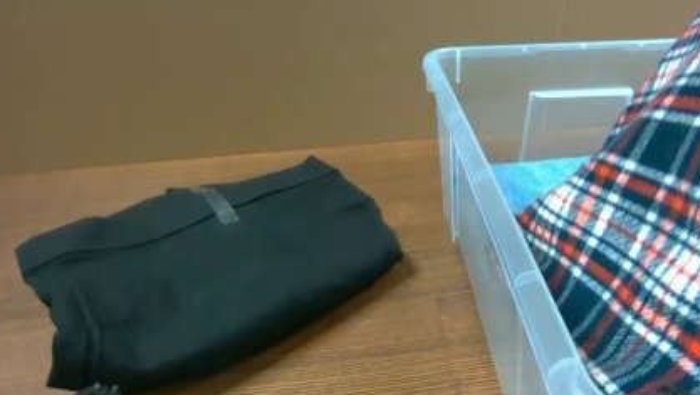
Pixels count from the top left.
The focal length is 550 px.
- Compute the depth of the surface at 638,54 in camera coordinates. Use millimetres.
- It's roughly 444 millimetres from the lens.
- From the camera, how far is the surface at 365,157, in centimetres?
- Estimated at 59.9 centimetres.
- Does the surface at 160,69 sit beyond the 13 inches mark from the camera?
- Yes.
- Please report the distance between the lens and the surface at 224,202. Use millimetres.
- Close to 422 millimetres.
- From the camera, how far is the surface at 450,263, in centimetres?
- Roughly 41.7 centimetres.
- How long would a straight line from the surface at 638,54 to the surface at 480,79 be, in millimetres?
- I'd say 135 millimetres.
